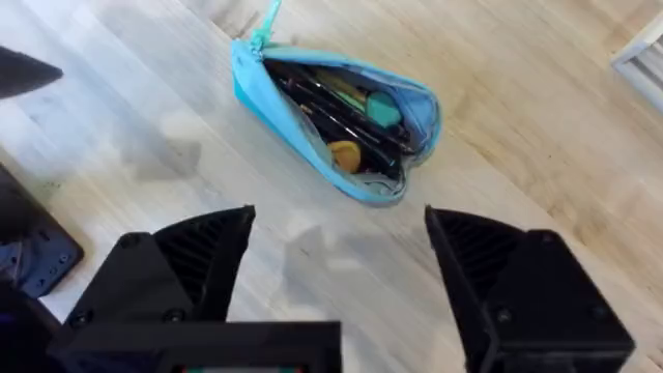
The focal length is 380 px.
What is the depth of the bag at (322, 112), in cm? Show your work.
Actual size ~ 9.5 cm
Edges: (299, 152), (354, 60)
Apparent size = sqrt((354 - 299)**2 + (152 - 60)**2) = 107 px
Depth = focal length * actual size / apparent size = 380 * 9.5 / 107 = 33.7 cm
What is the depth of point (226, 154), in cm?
43.2
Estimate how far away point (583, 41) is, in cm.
43.4
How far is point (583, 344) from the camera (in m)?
0.10
